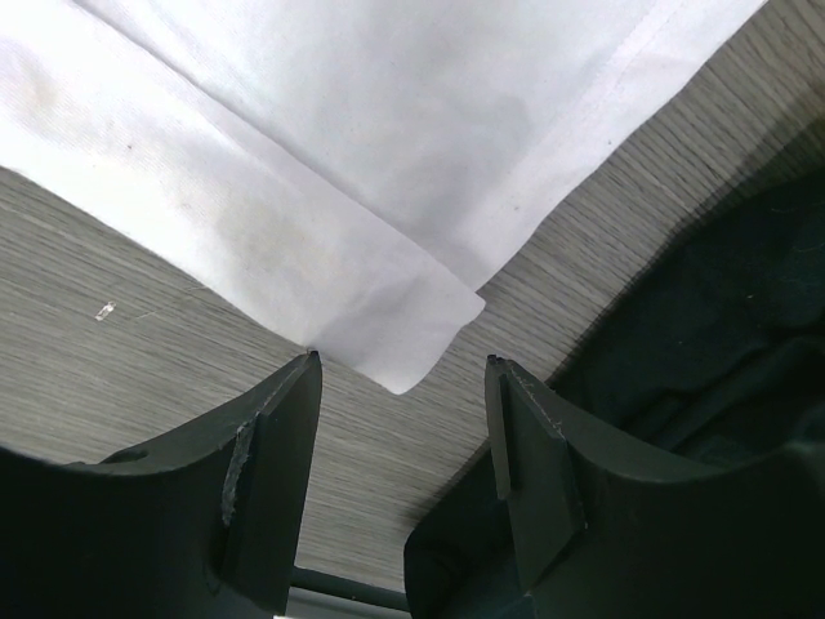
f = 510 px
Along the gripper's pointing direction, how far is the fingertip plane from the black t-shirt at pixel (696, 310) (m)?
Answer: 0.02 m.
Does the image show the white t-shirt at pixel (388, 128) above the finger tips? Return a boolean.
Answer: True.
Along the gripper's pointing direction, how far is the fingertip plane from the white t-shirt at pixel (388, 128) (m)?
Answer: 0.04 m.
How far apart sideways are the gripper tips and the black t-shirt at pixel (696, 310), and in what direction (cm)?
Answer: 9 cm right.
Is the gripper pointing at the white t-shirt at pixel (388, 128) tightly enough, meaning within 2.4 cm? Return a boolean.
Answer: False
